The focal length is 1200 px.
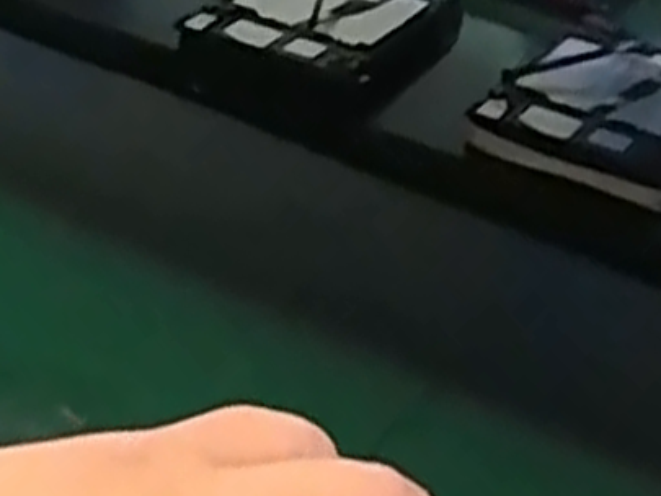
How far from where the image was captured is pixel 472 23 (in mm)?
1139

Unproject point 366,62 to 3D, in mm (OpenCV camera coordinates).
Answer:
(28, -140, 927)

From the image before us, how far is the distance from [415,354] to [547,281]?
3.49 inches

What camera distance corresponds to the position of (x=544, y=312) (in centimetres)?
66.3

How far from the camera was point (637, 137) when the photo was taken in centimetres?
86.0

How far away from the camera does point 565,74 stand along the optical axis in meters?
0.944

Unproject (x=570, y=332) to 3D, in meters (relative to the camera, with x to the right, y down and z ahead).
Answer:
(0.132, 0.046, 0.658)

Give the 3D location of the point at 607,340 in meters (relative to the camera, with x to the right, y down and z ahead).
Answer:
(0.152, 0.051, 0.656)

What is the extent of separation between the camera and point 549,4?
1169mm

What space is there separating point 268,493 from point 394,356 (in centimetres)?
43.7

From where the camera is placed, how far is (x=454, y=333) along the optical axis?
658 mm

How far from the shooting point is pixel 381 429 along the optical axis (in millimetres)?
586

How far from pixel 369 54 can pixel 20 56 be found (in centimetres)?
27.3

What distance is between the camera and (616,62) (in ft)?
3.179

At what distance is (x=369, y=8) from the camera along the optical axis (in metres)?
1.057
